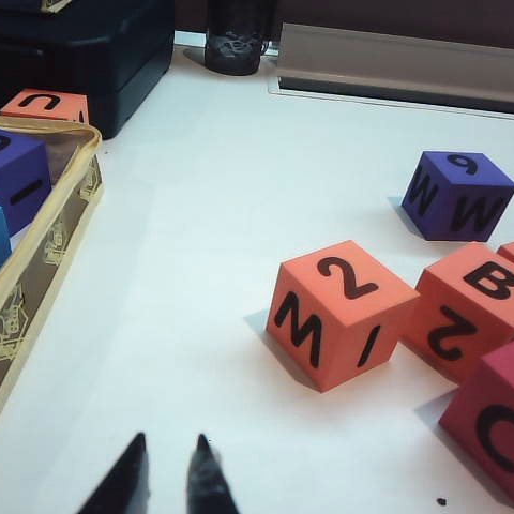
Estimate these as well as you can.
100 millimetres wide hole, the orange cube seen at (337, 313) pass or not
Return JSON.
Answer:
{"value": true}
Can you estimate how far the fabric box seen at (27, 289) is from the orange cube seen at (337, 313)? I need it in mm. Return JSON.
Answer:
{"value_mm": 160}
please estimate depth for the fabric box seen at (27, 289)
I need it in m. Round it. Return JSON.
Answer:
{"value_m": 0.26}
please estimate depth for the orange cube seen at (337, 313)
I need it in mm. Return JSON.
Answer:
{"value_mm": 227}
